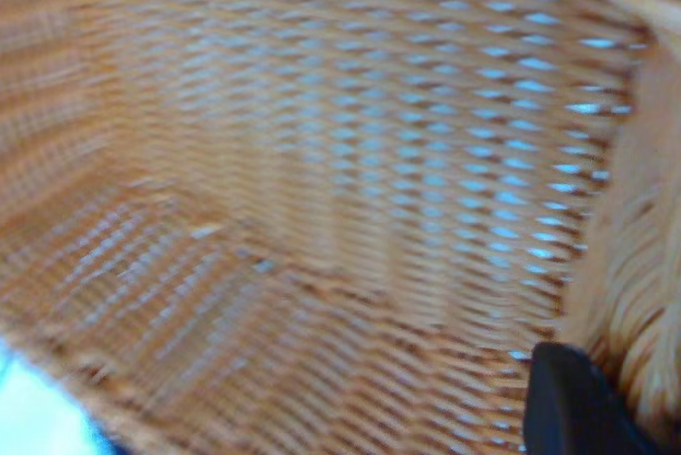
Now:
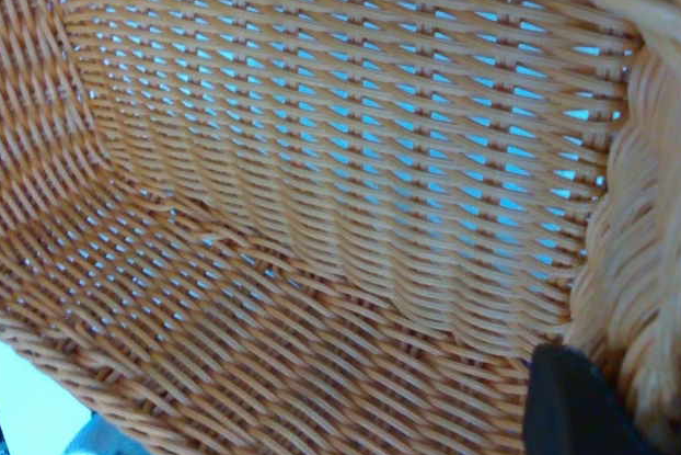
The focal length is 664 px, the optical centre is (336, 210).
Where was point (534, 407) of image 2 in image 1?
on the gripper
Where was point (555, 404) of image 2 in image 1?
on the gripper
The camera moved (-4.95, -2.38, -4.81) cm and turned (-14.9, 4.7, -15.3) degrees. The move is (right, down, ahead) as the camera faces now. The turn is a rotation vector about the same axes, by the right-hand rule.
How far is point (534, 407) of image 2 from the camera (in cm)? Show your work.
Match in image 1: it moves with the camera, so can't triangulate
Depth ~ 11.6 cm
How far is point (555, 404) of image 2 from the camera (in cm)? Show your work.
Match in image 1: it moves with the camera, so can't triangulate
Depth ~ 10.2 cm
